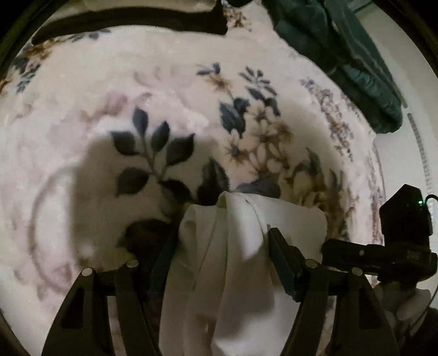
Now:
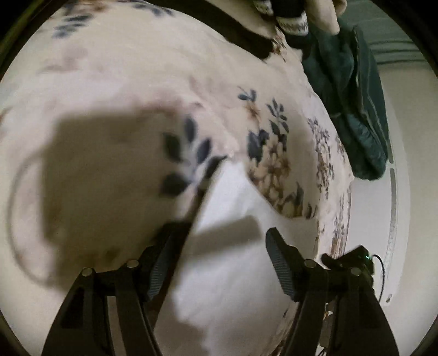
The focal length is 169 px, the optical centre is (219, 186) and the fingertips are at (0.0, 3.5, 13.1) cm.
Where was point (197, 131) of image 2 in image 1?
[148, 119]
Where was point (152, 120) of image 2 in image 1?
[98, 125]
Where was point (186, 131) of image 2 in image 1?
[135, 123]
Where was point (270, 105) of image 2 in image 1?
[243, 73]
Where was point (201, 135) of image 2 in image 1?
[154, 122]
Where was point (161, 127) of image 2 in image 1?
[107, 128]
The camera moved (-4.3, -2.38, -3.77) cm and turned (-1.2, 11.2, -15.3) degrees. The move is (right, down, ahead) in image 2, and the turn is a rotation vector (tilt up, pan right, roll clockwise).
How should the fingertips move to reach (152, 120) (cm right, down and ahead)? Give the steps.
In image 1: (98, 125)
Lens distortion: too large to triangulate
Depth ≈ 11.9 cm
Right of the camera ≈ -5.4 cm
Down from the camera ≈ -5.2 cm
From the fingertips = (right, down, depth) - fingertips = (-5.4, -5.2, 11.9) - (0.0, 3.5, 13.1) = (-5.4, -8.7, -1.2) cm
If I closed now, would that point be between the fingertips? no
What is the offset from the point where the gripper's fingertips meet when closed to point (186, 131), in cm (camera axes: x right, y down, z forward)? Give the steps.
In image 1: (135, 123)
Lens distortion: too large to triangulate
Depth ≈ 13.9 cm
Right of the camera ≈ -2.9 cm
Down from the camera ≈ -4.8 cm
From the fingertips = (right, down, depth) - fingertips = (-2.9, -4.8, 13.9) - (0.0, 3.5, 13.1) = (-2.9, -8.3, 0.8) cm
If I closed now, would that point be between the fingertips? no
